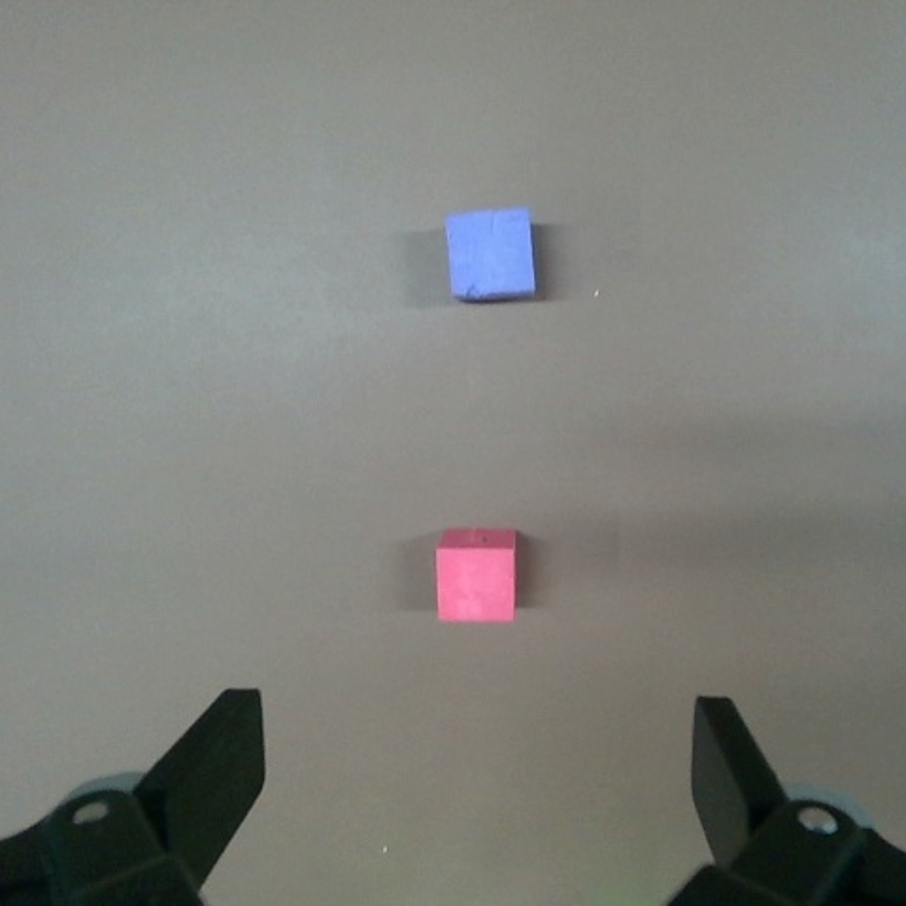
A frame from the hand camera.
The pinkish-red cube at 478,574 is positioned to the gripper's left.
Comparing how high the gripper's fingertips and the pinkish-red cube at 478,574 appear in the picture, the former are lower.
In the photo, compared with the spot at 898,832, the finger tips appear higher.
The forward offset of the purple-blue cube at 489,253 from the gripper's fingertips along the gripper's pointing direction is 386 mm.
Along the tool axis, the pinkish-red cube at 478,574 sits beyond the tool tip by 402 mm.
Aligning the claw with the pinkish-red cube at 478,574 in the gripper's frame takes 27 mm left and 62 mm down.
